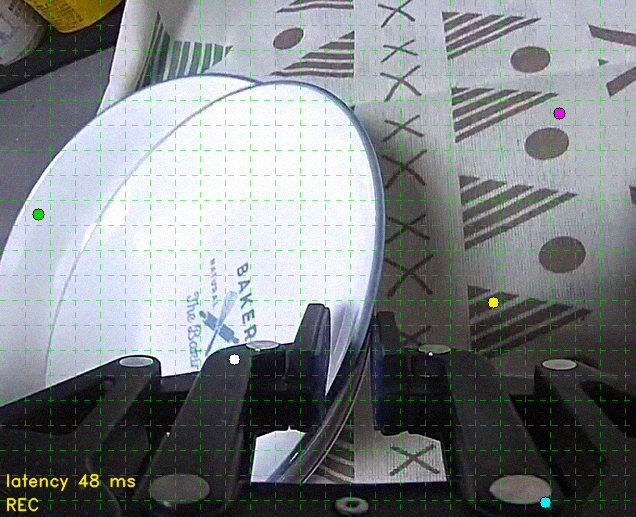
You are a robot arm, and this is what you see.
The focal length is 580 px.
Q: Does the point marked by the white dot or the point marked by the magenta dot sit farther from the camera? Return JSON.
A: {"result": "point marked by the magenta dot"}
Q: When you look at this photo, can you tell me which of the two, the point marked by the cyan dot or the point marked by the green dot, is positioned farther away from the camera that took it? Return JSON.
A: {"result": "point marked by the green dot"}
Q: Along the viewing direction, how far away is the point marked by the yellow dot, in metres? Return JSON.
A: {"result_m": 0.213}
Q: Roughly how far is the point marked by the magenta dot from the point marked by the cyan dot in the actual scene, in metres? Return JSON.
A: {"result_m": 0.201}
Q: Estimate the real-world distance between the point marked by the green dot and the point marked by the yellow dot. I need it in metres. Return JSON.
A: {"result_m": 0.194}
